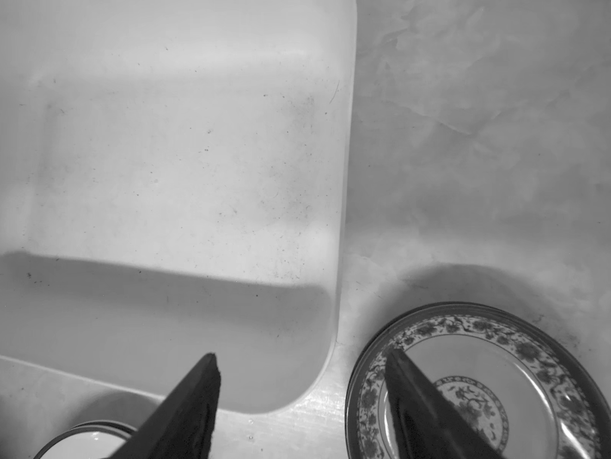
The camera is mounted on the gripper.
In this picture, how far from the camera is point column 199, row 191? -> 231mm
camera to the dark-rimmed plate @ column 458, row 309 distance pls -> 169mm
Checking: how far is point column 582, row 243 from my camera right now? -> 182mm
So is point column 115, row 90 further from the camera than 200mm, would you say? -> yes
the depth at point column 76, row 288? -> 252mm
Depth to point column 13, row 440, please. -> 262mm
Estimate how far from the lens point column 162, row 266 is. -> 235mm
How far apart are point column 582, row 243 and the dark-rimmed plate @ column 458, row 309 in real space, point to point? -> 103mm
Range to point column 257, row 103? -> 225mm
